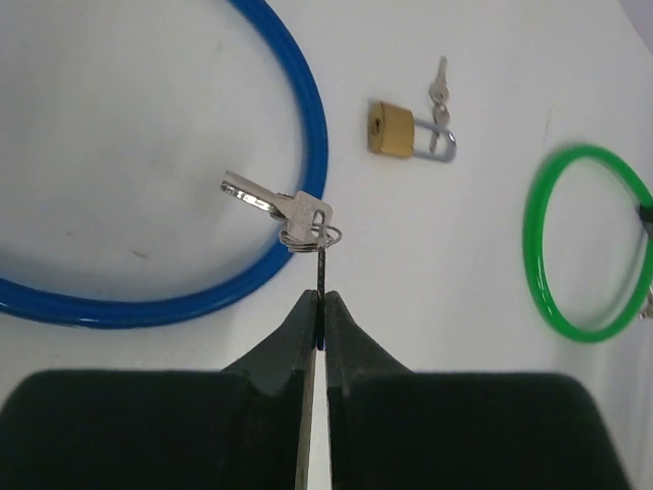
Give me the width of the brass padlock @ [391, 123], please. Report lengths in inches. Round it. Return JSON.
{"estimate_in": 1}
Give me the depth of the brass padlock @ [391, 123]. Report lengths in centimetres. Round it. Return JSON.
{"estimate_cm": 23}
